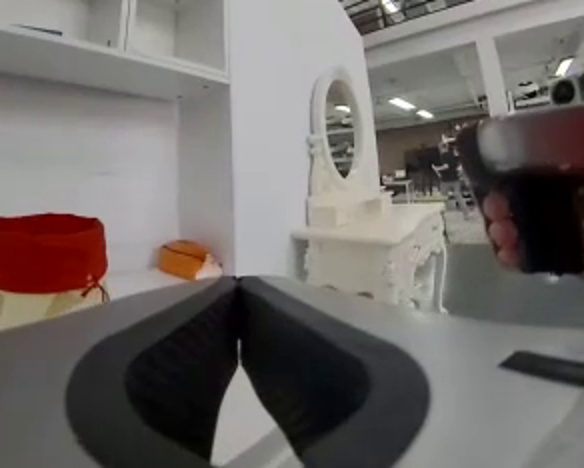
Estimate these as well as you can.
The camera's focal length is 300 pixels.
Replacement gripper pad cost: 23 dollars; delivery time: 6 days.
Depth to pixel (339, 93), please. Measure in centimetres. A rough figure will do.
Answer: Around 164cm.
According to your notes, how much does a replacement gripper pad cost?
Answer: A replacement gripper pad costs 23 dollars.
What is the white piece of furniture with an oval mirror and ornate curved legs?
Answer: A dressing table
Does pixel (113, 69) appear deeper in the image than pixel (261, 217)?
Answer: No.
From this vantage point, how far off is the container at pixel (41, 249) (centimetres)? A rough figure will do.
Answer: Around 26cm.
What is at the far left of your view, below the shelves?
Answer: A red and cream fabric bag or basket
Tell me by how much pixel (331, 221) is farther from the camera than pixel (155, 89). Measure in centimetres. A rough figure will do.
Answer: Around 74cm.
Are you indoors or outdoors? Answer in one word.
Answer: Indoors
